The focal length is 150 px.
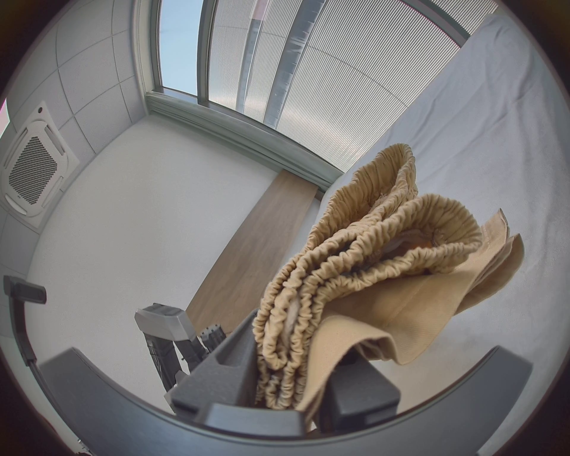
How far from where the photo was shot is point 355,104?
81.4 cm

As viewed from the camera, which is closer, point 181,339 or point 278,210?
point 181,339

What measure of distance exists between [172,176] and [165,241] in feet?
1.99

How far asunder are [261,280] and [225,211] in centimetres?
59.9

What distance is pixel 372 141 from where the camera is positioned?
0.95 metres

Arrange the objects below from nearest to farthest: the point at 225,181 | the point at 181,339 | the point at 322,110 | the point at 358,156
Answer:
1. the point at 181,339
2. the point at 322,110
3. the point at 358,156
4. the point at 225,181

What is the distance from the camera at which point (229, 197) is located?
1.22m

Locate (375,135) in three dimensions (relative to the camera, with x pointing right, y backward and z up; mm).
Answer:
(653, -905, 671)

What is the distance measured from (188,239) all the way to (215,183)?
0.54 m

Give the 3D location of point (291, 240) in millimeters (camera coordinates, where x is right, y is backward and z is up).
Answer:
(53, -1149, -86)

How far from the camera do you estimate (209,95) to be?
3.840ft

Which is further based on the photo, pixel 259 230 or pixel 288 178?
pixel 288 178

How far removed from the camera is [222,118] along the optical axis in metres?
1.16

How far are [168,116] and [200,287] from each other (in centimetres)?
203.5

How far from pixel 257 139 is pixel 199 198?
703 millimetres

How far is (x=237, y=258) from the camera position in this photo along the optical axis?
100.8 cm

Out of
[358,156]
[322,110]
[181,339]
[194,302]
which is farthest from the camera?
[358,156]

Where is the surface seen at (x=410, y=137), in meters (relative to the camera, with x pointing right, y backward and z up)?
(0.517, -0.463, 0.376)

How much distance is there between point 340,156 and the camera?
1.18m

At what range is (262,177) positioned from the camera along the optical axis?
55.04 inches

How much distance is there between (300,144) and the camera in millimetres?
1265

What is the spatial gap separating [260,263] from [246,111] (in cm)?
136.4
